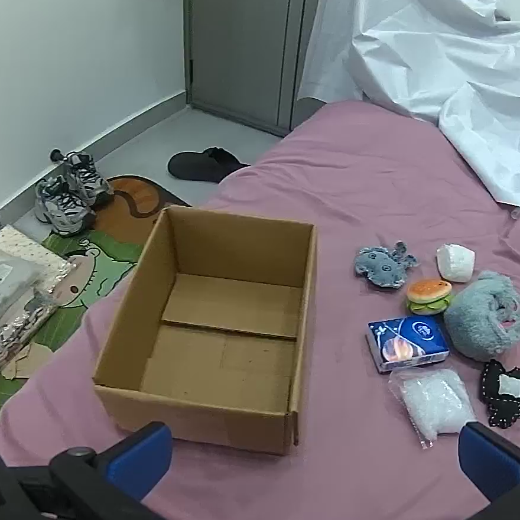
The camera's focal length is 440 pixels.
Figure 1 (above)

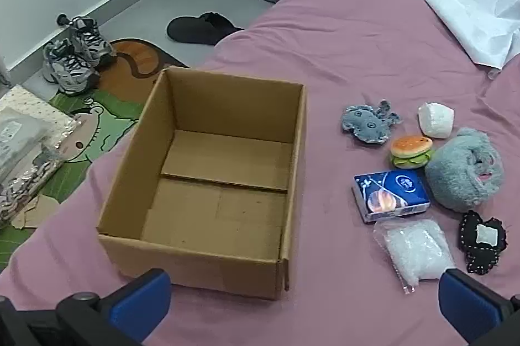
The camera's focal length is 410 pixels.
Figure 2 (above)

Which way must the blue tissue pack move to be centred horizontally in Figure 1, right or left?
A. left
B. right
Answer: A
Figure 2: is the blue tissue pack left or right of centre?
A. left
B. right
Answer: B
